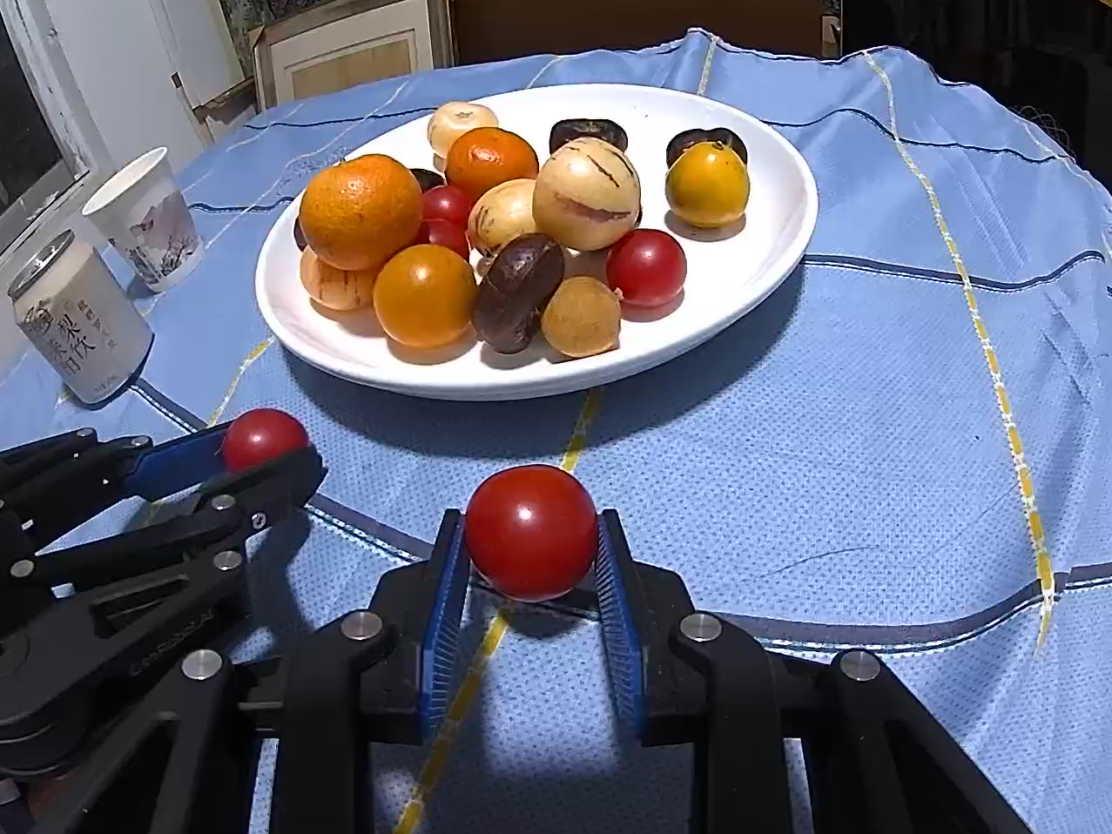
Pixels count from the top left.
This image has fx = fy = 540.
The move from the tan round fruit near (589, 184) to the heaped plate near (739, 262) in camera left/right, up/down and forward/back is 2.6 inches to the right, 0.6 inches down and 1.5 inches forward.
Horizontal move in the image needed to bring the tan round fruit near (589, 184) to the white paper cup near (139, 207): left.
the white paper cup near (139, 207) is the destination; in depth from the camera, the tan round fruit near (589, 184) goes farther
